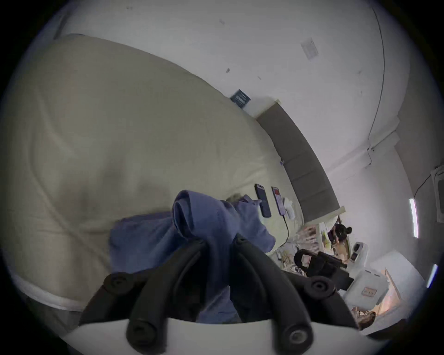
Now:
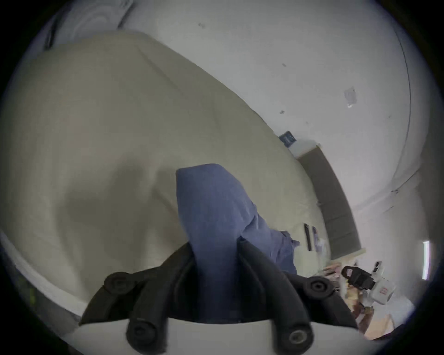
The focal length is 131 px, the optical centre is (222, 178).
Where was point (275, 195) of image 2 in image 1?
[194, 151]
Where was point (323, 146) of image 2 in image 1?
[282, 102]
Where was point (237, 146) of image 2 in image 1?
[134, 104]
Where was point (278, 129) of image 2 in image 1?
[227, 90]
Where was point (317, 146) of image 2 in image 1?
[276, 102]
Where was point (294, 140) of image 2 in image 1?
[248, 99]
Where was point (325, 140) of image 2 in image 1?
[285, 96]
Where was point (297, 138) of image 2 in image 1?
[251, 97]
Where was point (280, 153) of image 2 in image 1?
[223, 109]
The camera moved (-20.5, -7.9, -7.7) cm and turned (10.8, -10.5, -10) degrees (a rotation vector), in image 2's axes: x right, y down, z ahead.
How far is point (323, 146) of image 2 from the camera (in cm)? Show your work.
In image 1: (282, 102)
Lens distortion: too large to triangulate
Estimated depth ≈ 128.5 cm
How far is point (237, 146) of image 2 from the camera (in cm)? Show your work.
In image 1: (134, 104)
Lens distortion: too large to triangulate
Estimated depth ≈ 42.8 cm
